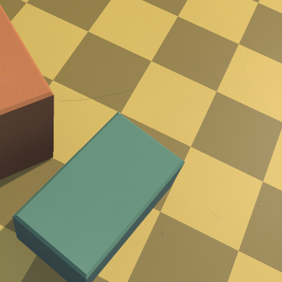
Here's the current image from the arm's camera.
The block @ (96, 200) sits 7 inches from the camera.
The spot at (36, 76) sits 7 inches from the camera.
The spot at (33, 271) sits 8 inches from the camera.
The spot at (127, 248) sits 8 inches from the camera.
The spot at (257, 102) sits 10 inches from the camera.
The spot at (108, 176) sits 7 inches from the camera.
